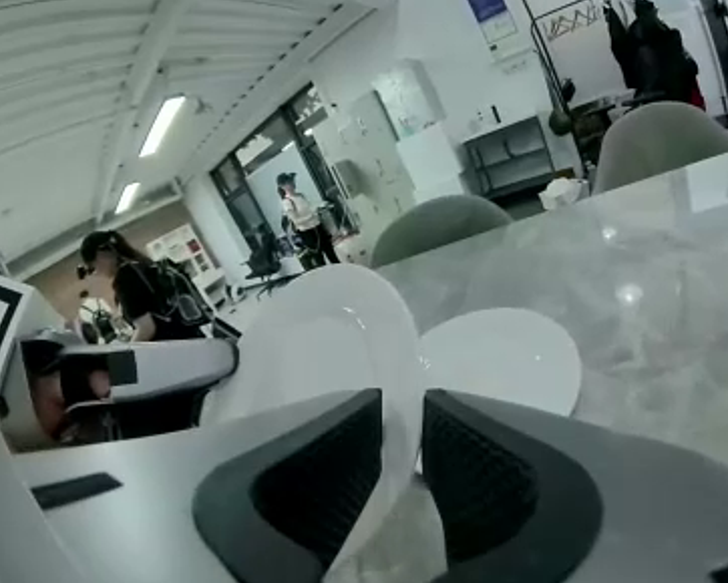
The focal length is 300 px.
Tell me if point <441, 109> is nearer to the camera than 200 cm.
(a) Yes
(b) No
(b)
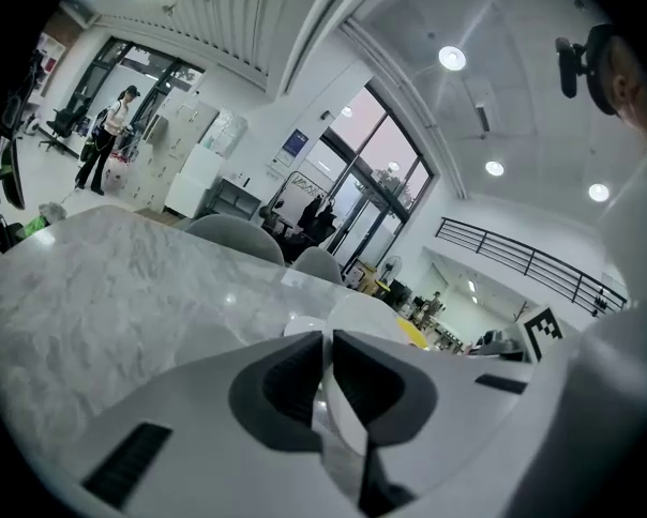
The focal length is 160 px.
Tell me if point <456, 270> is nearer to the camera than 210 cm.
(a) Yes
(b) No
(b)
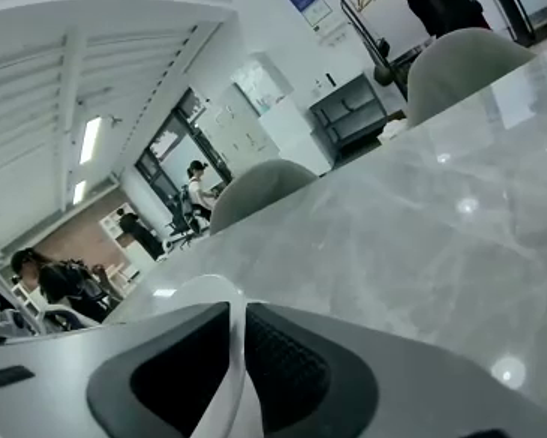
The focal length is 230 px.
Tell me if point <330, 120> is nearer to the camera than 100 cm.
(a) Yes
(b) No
(b)
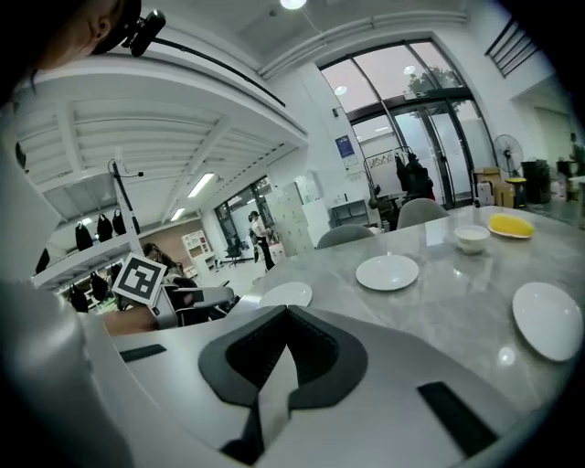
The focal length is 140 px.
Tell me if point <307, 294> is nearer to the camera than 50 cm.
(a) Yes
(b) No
(a)
